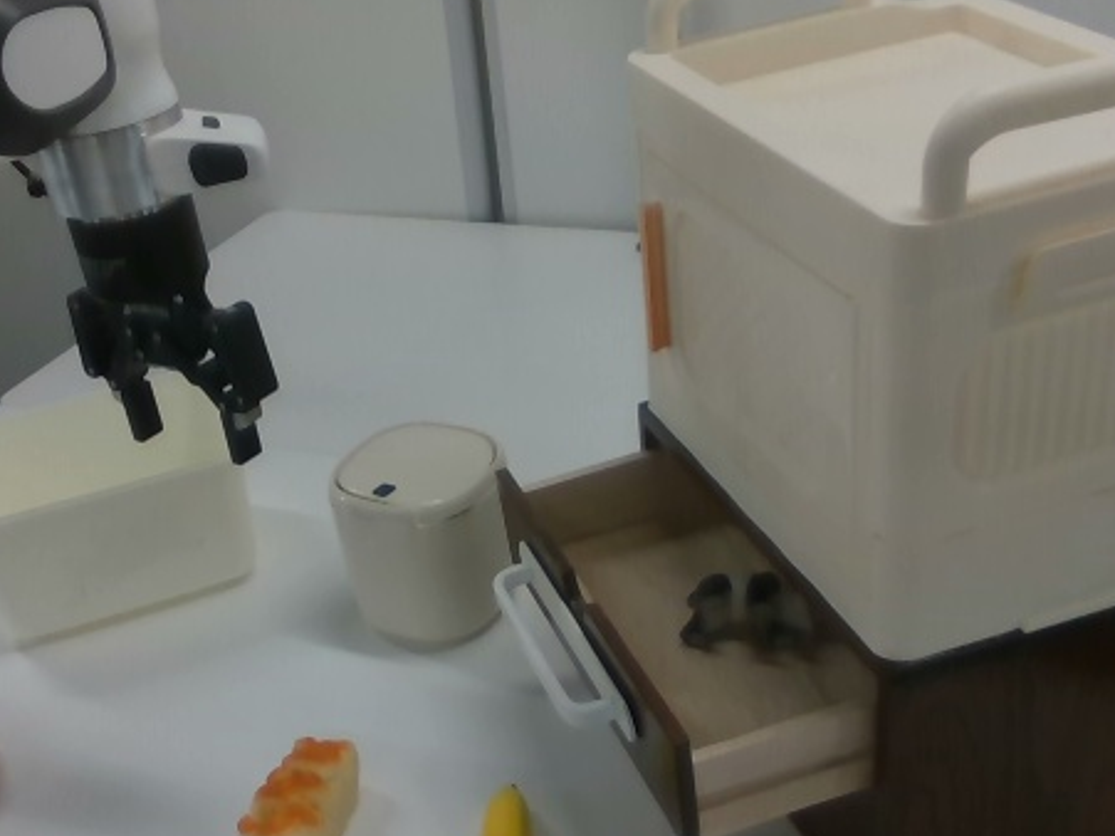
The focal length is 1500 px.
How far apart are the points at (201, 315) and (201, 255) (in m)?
0.037
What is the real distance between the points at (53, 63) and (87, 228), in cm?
13.7
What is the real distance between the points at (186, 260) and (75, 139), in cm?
9.5
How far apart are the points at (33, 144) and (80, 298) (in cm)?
18.5
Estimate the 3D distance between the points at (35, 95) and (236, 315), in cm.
18.1
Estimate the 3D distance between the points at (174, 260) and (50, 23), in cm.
16.5
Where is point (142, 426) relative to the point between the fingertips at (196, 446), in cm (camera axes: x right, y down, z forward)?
-3.9, -1.4, 1.7
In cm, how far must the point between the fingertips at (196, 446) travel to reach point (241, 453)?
5.1
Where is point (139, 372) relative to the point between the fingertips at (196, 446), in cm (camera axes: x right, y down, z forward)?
-3.9, -4.9, 0.9
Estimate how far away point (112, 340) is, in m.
0.981
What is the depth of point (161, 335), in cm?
90.5
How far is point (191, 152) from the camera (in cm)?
84.7
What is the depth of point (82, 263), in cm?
88.6
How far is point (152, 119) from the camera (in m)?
0.836
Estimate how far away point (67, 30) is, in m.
0.757
